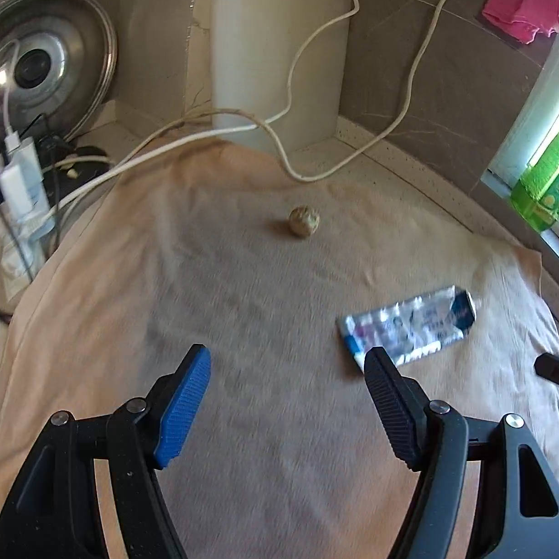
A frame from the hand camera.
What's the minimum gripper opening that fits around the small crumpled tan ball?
3.2 cm
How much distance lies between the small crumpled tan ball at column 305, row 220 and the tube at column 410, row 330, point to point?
14.7 cm
